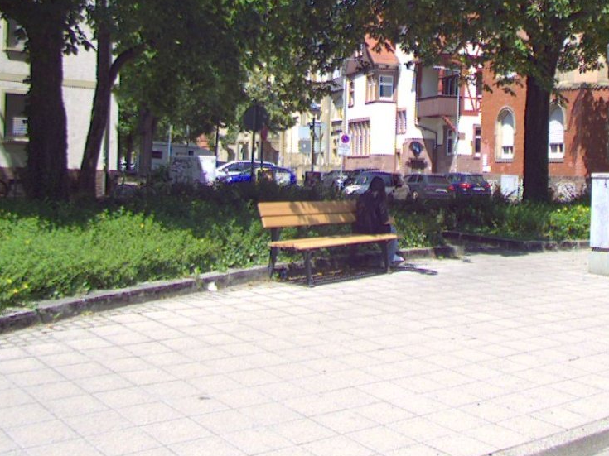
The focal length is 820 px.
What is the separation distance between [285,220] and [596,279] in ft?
13.3

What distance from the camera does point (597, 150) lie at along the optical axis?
117 ft

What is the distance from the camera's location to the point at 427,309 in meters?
7.62

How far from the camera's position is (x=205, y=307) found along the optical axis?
23.6 feet

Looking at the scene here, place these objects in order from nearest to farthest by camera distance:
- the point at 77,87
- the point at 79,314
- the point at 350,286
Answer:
the point at 79,314
the point at 350,286
the point at 77,87

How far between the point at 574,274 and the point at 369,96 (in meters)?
52.4

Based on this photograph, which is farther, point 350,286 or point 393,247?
point 393,247

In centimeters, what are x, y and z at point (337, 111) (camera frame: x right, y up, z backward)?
(286, 961, -6993)

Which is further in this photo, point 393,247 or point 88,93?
point 88,93

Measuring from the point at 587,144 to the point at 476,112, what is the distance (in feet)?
64.6

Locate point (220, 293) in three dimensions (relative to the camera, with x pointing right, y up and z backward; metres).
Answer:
(-0.80, -0.60, -7.95)

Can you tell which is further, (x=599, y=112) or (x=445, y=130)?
(x=445, y=130)

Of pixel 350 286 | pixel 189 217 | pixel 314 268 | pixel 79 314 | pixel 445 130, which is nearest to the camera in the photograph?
pixel 79 314

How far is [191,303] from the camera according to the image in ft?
24.2

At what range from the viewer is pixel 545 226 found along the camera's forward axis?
46.8ft

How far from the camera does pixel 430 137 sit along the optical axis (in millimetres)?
57779

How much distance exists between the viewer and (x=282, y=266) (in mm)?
9301

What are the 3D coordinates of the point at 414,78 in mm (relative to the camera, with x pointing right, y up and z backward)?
(7807, 10194, -57359)

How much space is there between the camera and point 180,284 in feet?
25.9

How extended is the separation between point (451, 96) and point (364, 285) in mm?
47113

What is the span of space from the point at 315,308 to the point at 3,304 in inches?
103

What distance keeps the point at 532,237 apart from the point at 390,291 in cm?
591

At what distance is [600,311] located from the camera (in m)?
7.97
